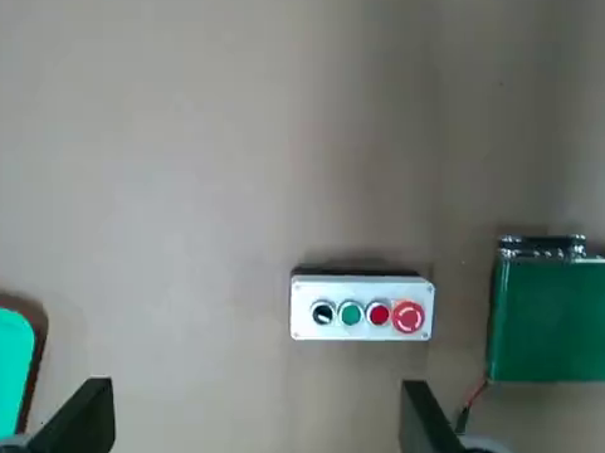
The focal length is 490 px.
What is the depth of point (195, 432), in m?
0.671
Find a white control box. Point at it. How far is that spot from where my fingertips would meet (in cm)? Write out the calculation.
Where the fingertips would meet: at (260, 388), depth ≈ 15.6 cm
White control box: at (332, 307), depth ≈ 57.4 cm
Forward = object depth - fingertip depth = 57.4 - 15.6 = 41.8 cm
Right of the fingertips ≈ 6.3 cm
Down from the fingertips ≈ 4.1 cm
Distance = √(forward² + right² + down²) = √(41.8² + 6.3² + 4.1²) = 42.5 cm
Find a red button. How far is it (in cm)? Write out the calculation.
Pixel: (408, 313)
Edge pixels: (393, 317), (424, 317)
Size in pixels = 424 - 393 = 31 px
Real size ≈ 3.7 cm
Distance = focal length × real size / size in pixels = 490 × 3.7 / 31 = 58.5 cm
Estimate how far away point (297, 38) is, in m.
0.598
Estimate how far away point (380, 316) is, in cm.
57.1
